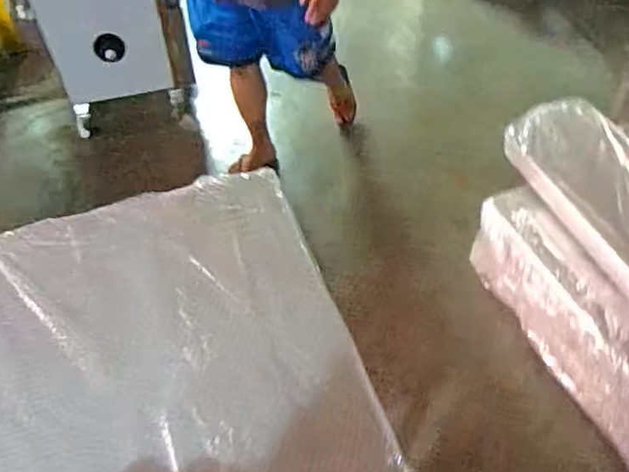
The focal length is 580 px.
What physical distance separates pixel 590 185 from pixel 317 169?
1.064 metres

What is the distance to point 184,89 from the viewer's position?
2.489 m

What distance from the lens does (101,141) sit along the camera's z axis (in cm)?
244.2

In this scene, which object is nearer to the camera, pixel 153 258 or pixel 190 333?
pixel 190 333

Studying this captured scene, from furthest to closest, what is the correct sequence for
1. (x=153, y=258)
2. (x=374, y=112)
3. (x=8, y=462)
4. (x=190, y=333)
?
(x=374, y=112), (x=153, y=258), (x=190, y=333), (x=8, y=462)

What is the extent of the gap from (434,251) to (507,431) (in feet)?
2.272

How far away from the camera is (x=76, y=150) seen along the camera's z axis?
2.455m

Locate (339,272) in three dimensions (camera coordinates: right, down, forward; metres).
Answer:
(0.089, 0.135, 1.950)

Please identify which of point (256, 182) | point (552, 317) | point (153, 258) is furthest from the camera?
point (552, 317)

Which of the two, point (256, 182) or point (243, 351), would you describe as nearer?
point (243, 351)

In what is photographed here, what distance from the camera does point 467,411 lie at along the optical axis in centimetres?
165.7

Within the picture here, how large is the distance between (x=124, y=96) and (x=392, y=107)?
1.230 metres

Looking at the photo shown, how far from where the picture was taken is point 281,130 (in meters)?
2.467

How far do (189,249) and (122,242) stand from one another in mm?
116

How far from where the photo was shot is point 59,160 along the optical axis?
7.955 ft

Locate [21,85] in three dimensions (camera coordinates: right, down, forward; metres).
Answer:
(-1.184, -0.586, 2.557)

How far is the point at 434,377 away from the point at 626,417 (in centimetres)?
52.7

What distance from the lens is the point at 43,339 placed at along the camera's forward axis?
2.801 ft

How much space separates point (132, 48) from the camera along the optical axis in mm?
2311

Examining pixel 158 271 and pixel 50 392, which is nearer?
pixel 50 392

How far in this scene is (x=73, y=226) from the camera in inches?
40.06

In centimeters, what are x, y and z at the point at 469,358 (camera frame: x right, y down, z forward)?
(48.1, 38.2, 172.0)

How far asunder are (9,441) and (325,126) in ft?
6.201
